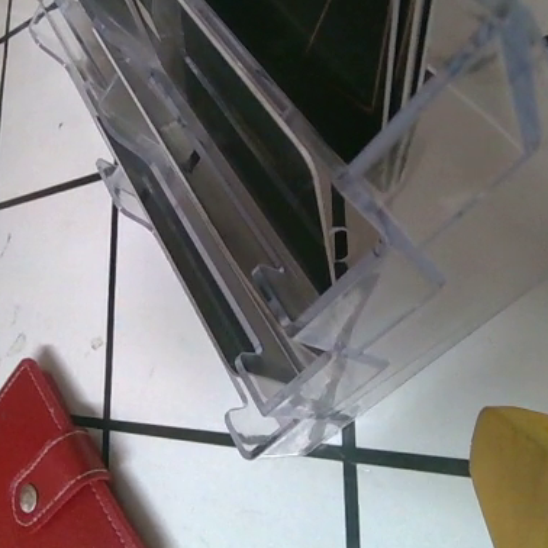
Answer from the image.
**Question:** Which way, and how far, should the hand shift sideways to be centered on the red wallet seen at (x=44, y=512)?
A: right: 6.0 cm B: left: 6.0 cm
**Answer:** B: left: 6.0 cm

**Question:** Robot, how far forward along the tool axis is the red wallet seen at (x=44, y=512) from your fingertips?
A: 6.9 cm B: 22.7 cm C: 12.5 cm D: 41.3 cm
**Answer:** A: 6.9 cm

